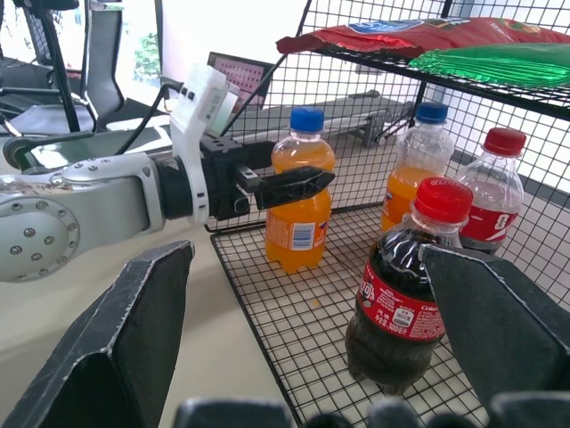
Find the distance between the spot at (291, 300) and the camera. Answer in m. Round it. It's 0.32 m away.
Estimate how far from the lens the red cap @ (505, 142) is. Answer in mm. The red cap @ (505, 142) sits about 287 mm away.
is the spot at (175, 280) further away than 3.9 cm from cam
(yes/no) Yes.
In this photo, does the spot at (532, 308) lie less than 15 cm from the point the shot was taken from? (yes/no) Yes.
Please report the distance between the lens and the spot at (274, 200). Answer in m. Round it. Looks like 0.26 m.
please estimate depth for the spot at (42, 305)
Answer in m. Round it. The camera is 0.29 m from the spot at (42, 305).
